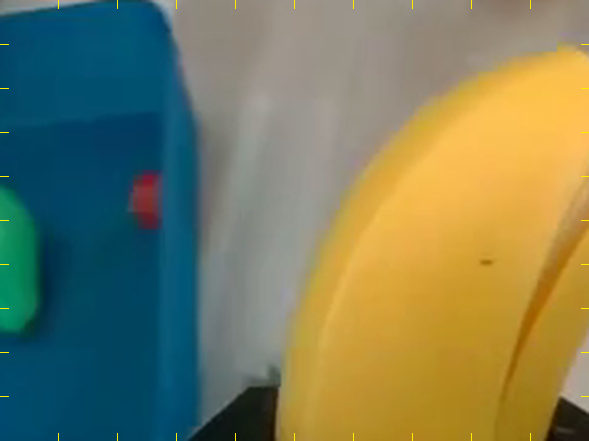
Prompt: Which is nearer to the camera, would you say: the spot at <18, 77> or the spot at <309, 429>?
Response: spot at <309, 429>

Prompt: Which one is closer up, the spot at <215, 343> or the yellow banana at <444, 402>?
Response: yellow banana at <444, 402>

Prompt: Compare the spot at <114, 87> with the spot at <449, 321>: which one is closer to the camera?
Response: spot at <449, 321>

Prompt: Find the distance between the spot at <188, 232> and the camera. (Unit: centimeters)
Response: 31.7

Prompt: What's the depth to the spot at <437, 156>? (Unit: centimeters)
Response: 7.2

